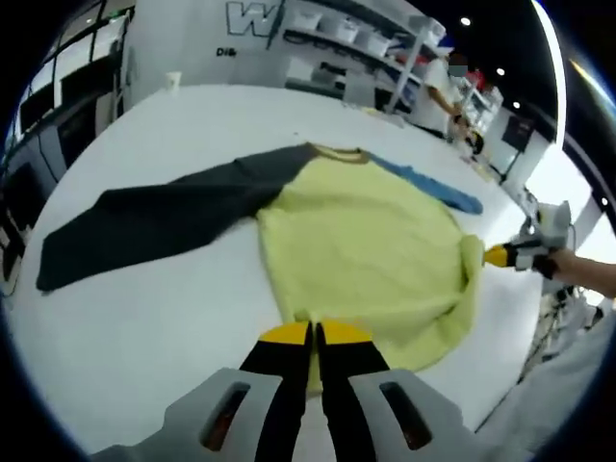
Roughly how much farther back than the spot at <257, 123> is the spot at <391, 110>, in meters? 1.698
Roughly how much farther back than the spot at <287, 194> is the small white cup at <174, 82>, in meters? 0.252
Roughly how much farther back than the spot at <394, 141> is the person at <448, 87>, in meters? 0.389
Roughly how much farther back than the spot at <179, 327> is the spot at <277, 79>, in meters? 1.180
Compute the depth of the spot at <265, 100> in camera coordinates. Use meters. 0.538
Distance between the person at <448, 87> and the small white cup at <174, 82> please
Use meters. 1.673
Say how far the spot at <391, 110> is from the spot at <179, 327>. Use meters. 2.733
